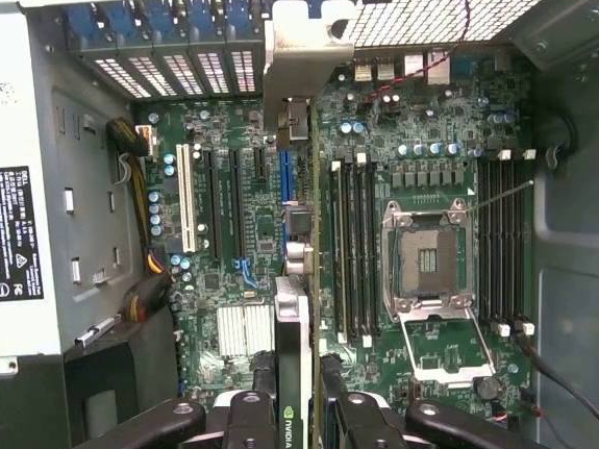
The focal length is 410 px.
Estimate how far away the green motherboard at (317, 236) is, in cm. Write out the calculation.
Actual size: about 31.6 cm
Edge pixels: (152, 238), (529, 235)
Apparent size = sqrt((529 - 152)^2 + (238 - 235)^2) = 377 px
Depth = focal length * actual size / apparent size = 410 * 31.6 / 377 = 34.4 cm
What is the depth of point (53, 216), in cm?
20.3
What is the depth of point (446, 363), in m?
0.354
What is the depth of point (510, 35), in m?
0.284
